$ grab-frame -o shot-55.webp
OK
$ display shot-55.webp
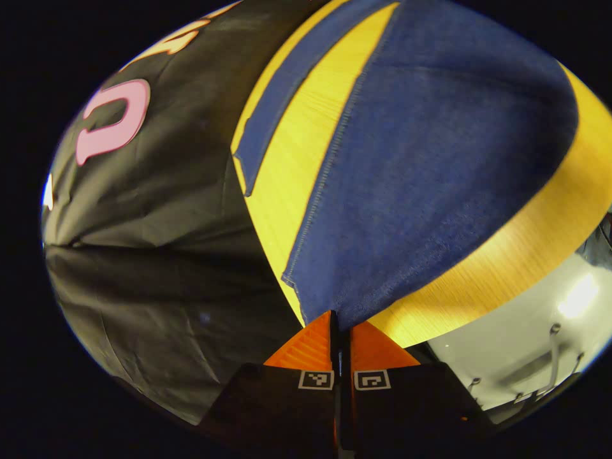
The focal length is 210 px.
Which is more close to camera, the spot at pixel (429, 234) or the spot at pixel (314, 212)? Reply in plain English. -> The spot at pixel (429, 234) is closest.
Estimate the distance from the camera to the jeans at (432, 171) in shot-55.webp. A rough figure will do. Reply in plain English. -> Roughly 0.11 meters.
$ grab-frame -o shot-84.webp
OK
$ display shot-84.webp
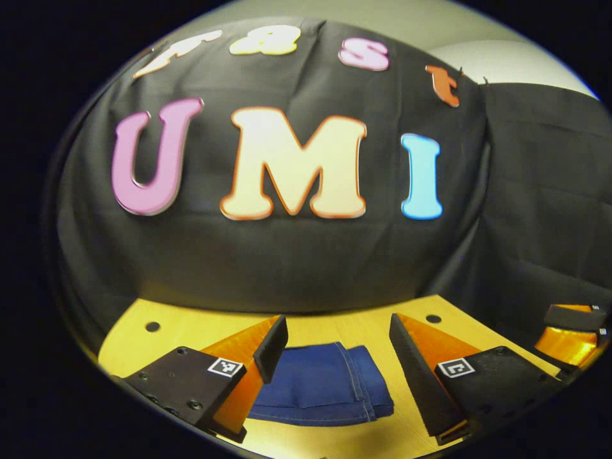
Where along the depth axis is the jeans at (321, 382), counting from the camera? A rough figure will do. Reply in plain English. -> Estimated at 0.29 meters.
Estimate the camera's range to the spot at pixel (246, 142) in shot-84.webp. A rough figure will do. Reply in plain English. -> The depth is 0.39 meters.
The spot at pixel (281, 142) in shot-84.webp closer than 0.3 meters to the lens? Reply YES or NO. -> NO.
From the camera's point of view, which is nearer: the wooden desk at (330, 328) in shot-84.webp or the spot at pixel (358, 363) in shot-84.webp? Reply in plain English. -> Looks like the spot at pixel (358, 363) in shot-84.webp.
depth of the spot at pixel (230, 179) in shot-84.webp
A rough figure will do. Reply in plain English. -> Maybe 0.40 meters.
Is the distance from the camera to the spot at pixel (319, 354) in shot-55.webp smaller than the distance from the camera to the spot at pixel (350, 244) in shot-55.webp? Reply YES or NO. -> YES.
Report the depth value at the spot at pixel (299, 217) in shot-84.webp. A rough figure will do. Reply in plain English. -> The camera is 0.45 meters from the spot at pixel (299, 217) in shot-84.webp.
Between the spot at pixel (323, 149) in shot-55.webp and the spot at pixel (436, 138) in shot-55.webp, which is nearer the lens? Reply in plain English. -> The spot at pixel (436, 138) in shot-55.webp is the nearer one.
